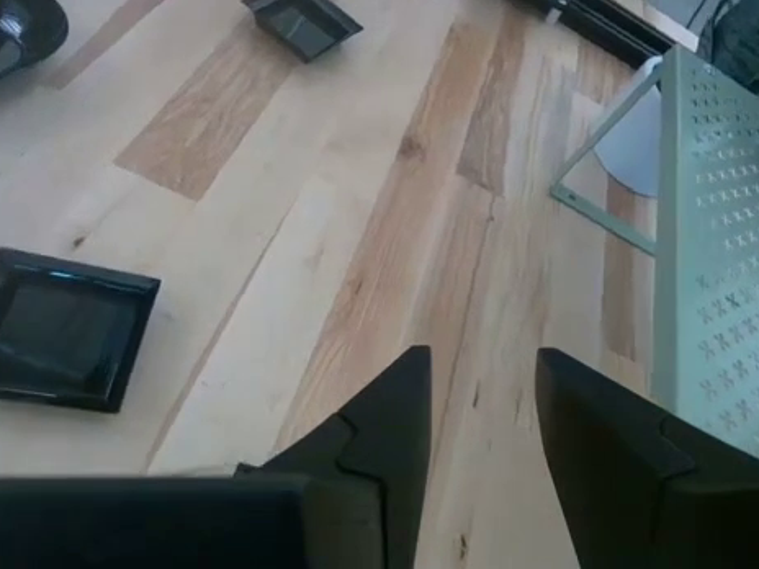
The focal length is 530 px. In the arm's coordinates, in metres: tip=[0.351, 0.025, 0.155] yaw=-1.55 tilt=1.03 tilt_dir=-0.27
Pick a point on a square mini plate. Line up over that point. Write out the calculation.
Square mini plate: pixel (43, 345)
Spot straight below the gripper: (297, 512)
Offset right in the picture: about -0.114 m
Offset up in the picture: about 0.052 m
Picture right, in the arm's axes = (cos(yaw), sin(yaw)) = (cos(-1.55), sin(-1.55)) = (0.021, -1.000)
Picture up, in the arm's axes = (-sin(yaw), cos(yaw)) = (1.000, 0.021)
Move = offset right * picture right + offset up * picture up = -0.114 * (0.021, -1.000) + 0.052 * (1.000, 0.021) = (0.050, 0.115) m
New position = tip + move = (0.351, 0.025) + (0.050, 0.115) = (0.401, 0.140) m
Distance to move = sqrt(0.050^2 + 0.115^2) = 0.125 m
Lined up before moving (within 0.02 m)? 0.125 >= 0.02, so no
